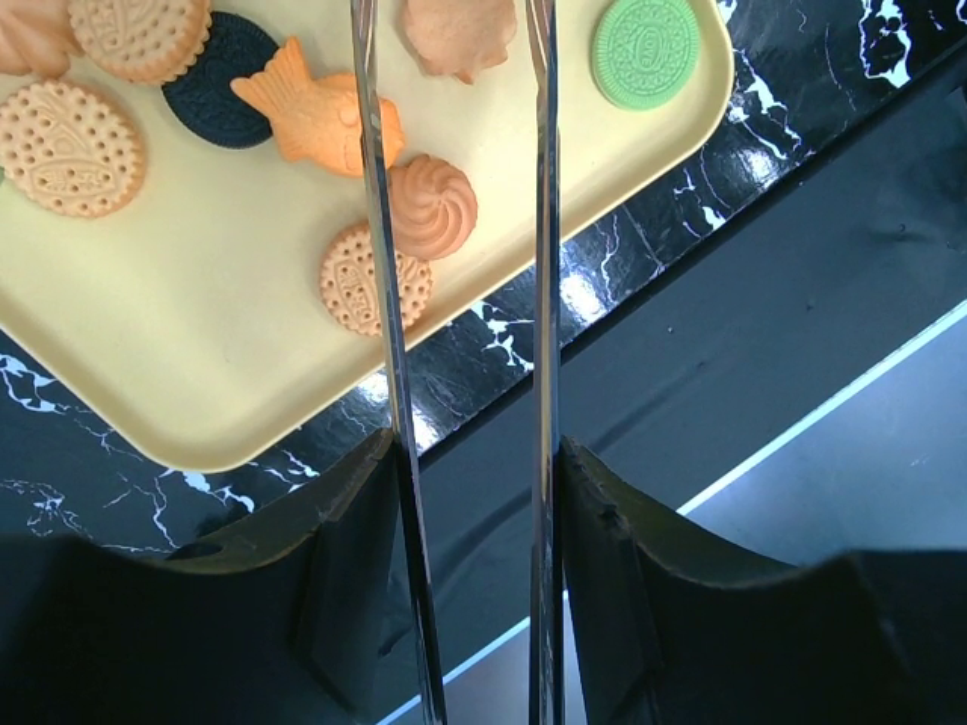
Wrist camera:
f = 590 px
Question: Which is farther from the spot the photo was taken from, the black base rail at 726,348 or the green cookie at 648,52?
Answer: black base rail

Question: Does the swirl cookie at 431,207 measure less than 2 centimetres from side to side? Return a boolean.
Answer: False

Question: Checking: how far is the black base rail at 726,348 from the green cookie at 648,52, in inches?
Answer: 5.9

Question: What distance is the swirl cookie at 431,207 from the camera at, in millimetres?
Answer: 234

